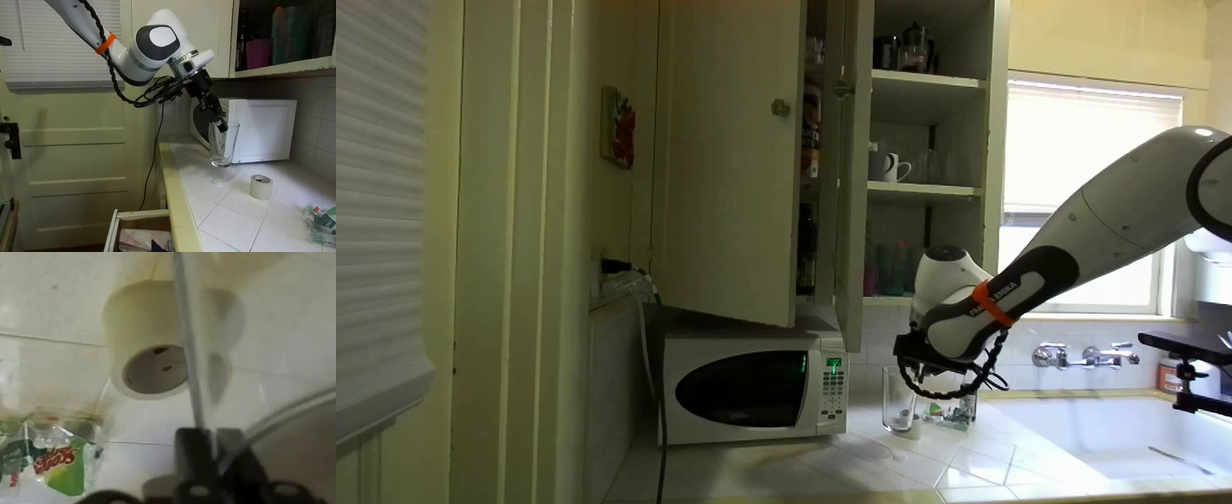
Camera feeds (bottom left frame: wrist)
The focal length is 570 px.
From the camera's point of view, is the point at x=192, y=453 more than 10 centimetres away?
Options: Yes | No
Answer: Yes
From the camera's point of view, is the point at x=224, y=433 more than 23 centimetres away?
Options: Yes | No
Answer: No
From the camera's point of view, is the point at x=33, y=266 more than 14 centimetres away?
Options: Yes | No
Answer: Yes
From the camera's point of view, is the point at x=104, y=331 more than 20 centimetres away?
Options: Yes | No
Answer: Yes
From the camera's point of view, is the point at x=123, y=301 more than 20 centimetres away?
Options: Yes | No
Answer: Yes
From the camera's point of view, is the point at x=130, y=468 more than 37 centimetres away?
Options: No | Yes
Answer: Yes
